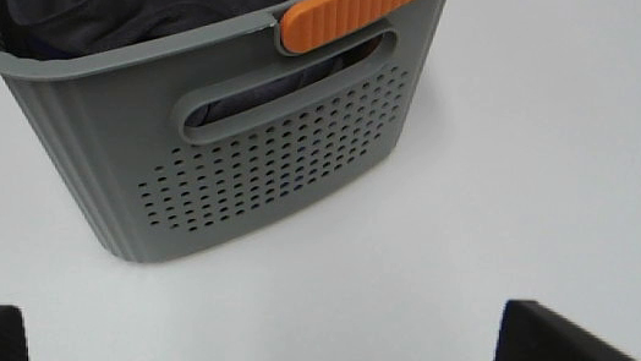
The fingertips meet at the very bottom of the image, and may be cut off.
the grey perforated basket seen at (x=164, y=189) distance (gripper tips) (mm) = 211
